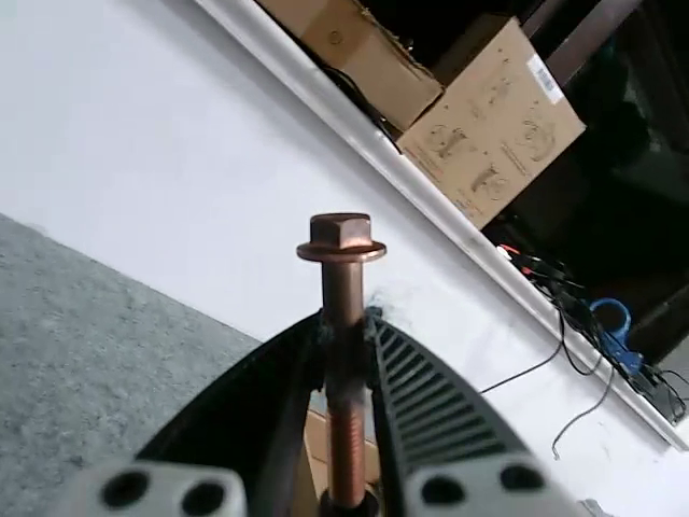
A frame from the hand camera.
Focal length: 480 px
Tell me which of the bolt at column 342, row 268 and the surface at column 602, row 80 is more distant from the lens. The surface at column 602, row 80 is the more distant one.
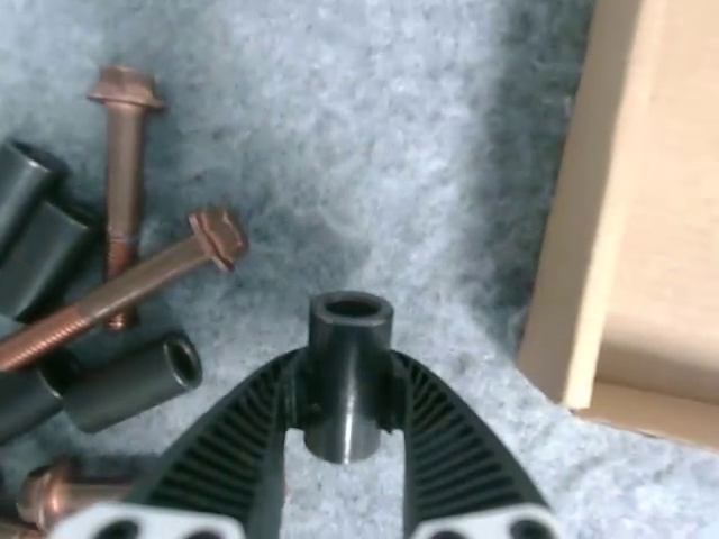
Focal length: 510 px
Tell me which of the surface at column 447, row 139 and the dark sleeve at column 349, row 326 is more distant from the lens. The surface at column 447, row 139 is the more distant one.
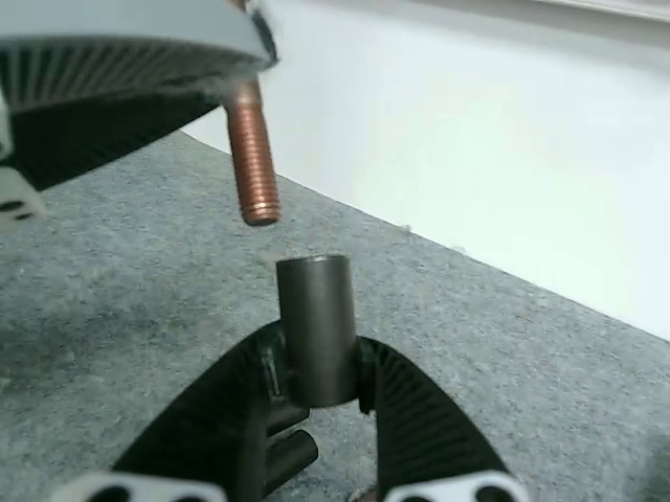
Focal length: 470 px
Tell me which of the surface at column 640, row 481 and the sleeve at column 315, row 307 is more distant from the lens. The surface at column 640, row 481 is the more distant one.
